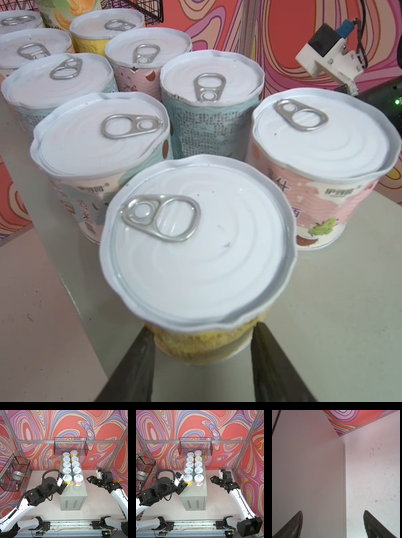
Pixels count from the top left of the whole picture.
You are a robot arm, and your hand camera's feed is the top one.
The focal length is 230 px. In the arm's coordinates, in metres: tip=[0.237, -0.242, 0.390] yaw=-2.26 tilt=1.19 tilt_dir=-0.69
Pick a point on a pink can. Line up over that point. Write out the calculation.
Pink can: at (320, 163)
Going straight down, the gripper lands at: (199, 340)
Offset right in the image ≈ 0.060 m
Offset up in the image ≈ 0.065 m
Image right, in the arm's axes = (cos(yaw), sin(yaw)) = (cos(-2.26), sin(-2.26)) = (-0.636, -0.772)
Image up, in the arm's axes = (-sin(yaw), cos(yaw)) = (0.772, -0.636)
Move = offset right × image right + offset up × image up = 0.060 × (-0.636, -0.772) + 0.065 × (0.772, -0.636) = (0.012, -0.088) m
Goal = tip + move = (0.237, -0.242) + (0.012, -0.088) = (0.249, -0.330) m
Distance to move = √(0.012² + (-0.088)²) = 0.089 m
Lined up before moving (within 0.02 m)? 0.089 ≥ 0.02, so no
